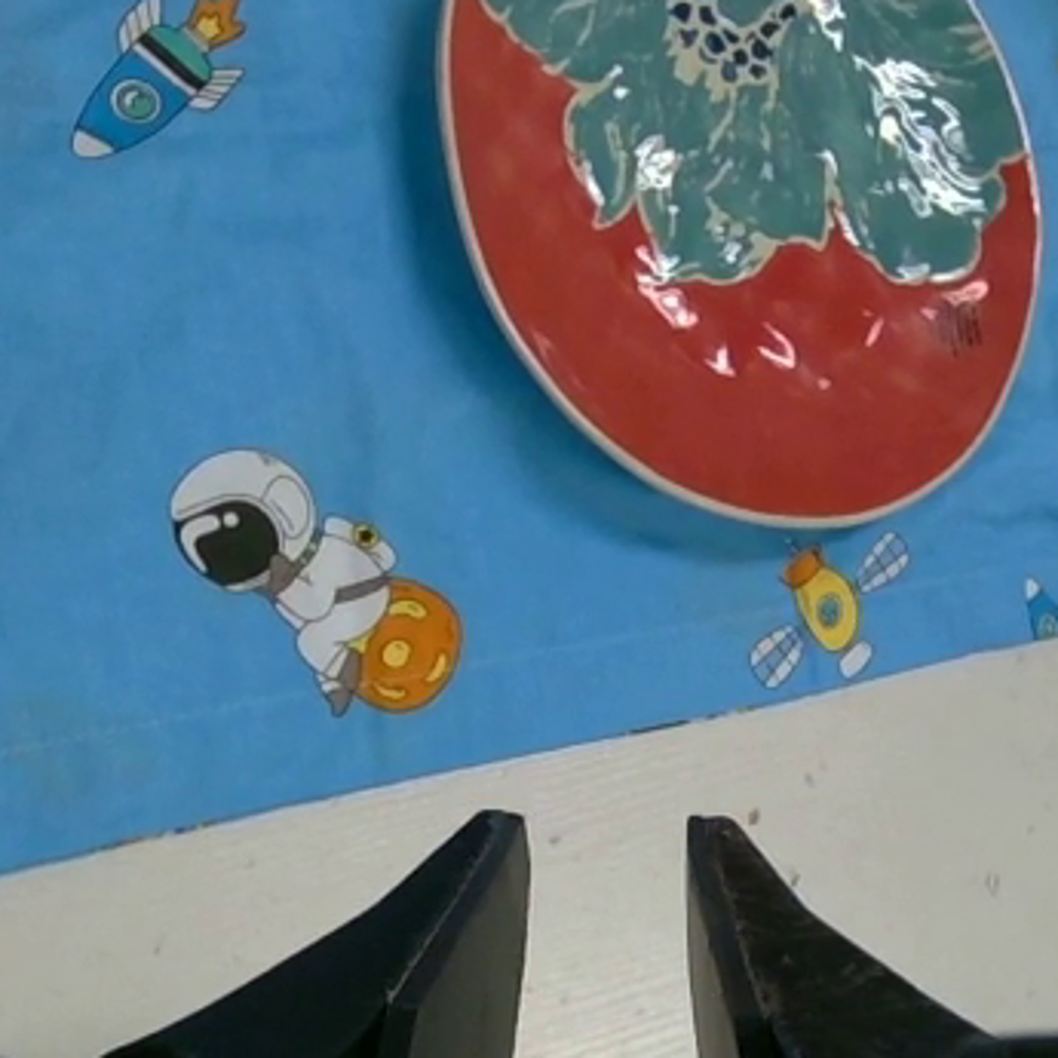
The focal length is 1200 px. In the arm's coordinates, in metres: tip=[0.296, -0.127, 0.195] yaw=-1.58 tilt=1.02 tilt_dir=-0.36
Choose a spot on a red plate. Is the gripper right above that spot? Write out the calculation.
Red plate: at (817, 391)
Where the gripper would land: (286, 798)
Gap right in the image ≈ 0.159 m
Gap up in the image ≈ 0.123 m
Image right, in the arm's axes = (cos(yaw), sin(yaw)) = (cos(-1.58), sin(-1.58)) = (-0.009, -1.000)
Image up, in the arm's axes = (-sin(yaw), cos(yaw)) = (1.000, -0.009)
Move = gap right * image right + gap up * image up = 0.159 * (-0.009, -1.000) + 0.123 * (1.000, -0.009) = (0.122, -0.160) m
Goal = tip + move = (0.296, -0.127) + (0.122, -0.160) = (0.418, -0.287) m
Distance to move = sqrt(0.122^2 + (-0.160)^2) = 0.201 m
Lined up (within 0.02 m)? 0.201 >= 0.02, so no
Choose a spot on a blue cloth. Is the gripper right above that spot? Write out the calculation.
Blue cloth: at (35, 688)
Where the gripper would land: (286, 798)
Gap right in the image ≈ -0.059 m
Gap up in the image ≈ 0.027 m
Image right, in the arm's axes = (cos(yaw), sin(yaw)) = (cos(-1.58), sin(-1.58)) = (-0.009, -1.000)
Image up, in the arm's axes = (-sin(yaw), cos(yaw)) = (1.000, -0.009)
Move = gap right * image right + gap up * image up = -0.059 * (-0.009, -1.000) + 0.027 * (1.000, -0.009) = (0.028, 0.059) m
Goal = tip + move = (0.296, -0.127) + (0.028, 0.059) = (0.324, -0.068) m
Distance to move = sqrt(0.028^2 + 0.059^2) = 0.065 m
Lined up (within 0.02 m)? 0.065 >= 0.02, so no
